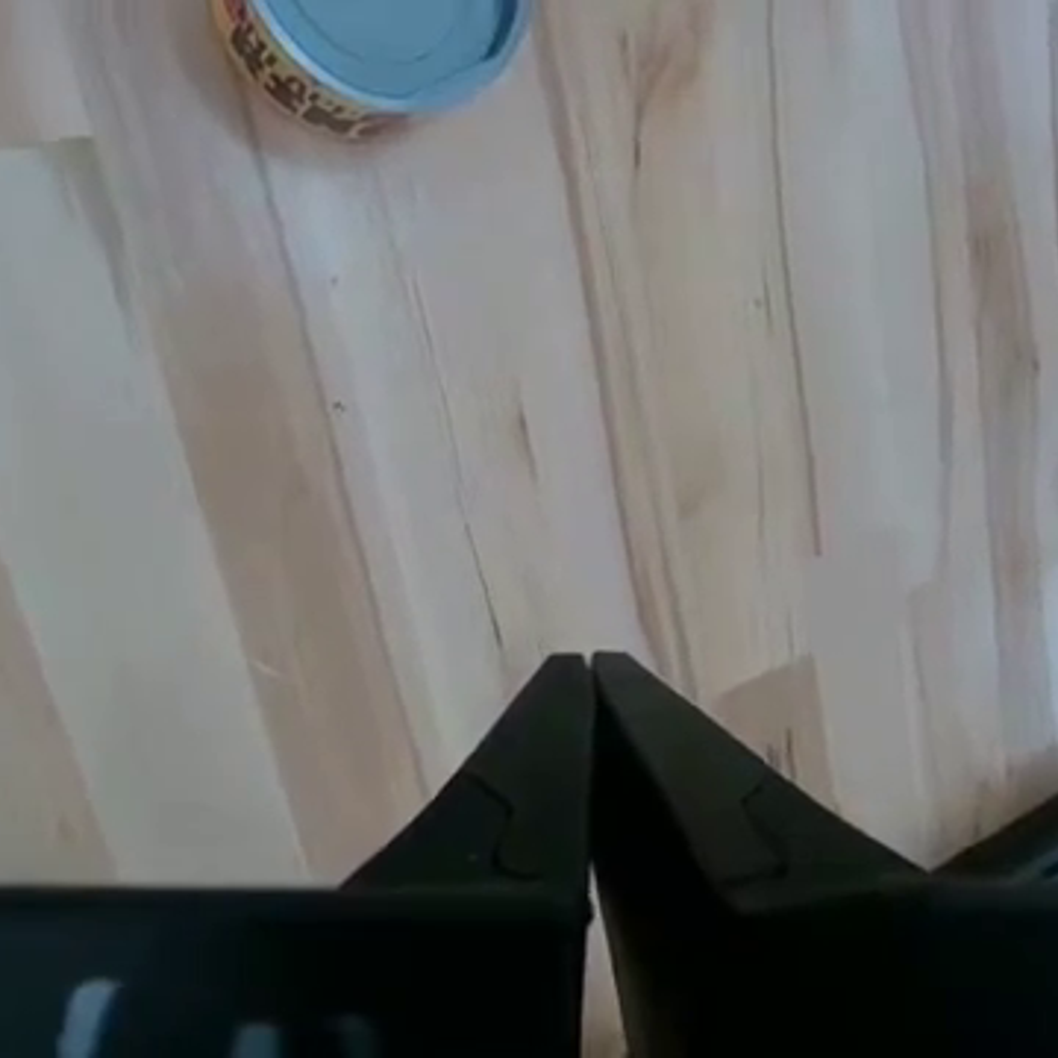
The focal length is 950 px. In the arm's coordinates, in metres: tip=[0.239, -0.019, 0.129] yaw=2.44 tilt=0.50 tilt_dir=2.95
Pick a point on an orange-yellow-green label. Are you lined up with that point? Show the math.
Orange-yellow-green label: pixel (301, 98)
Going straight down, the gripper lands at: (291, 541)
Error right in the picture ≈ 0.000 m
Error up in the picture ≈ 0.102 m
Picture right, in the arm's axes = (cos(yaw), sin(yaw)) = (cos(2.44), sin(2.44)) = (-0.764, 0.645)
Picture up, in the arm's axes = (-sin(yaw), cos(yaw)) = (-0.645, -0.764)
Move = error right × picture right + error up × picture up = 0.000 × (-0.764, 0.645) + 0.102 × (-0.645, -0.764) = (-0.066, -0.078) m
New position = tip + move = (0.239, -0.019) + (-0.066, -0.078) = (0.173, -0.097) m
Distance to move = √((-0.066)² + (-0.078)²) = 0.102 m
Lined up (within 0.02 m)? 0.102 ≥ 0.02, so no
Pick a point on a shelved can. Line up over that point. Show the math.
Shelved can: pixel (360, 63)
Going straight down, the gripper lands at: (291, 541)
Error right in the picture ≈ 0.011 m
Error up in the picture ≈ 0.108 m
Picture right, in the arm's axes = (cos(yaw), sin(yaw)) = (cos(2.44), sin(2.44)) = (-0.764, 0.645)
Picture up, in the arm's axes = (-sin(yaw), cos(yaw)) = (-0.645, -0.764)
Move = error right × picture right + error up × picture up = 0.011 × (-0.764, 0.645) + 0.108 × (-0.645, -0.764) = (-0.078, -0.075) m
New position = tip + move = (0.239, -0.019) + (-0.078, -0.075) = (0.161, -0.094) m
Distance to move = √((-0.078)² + (-0.075)²) = 0.108 m
Lined up before the move (within 0.02 m)? 0.108 ≥ 0.02, so no
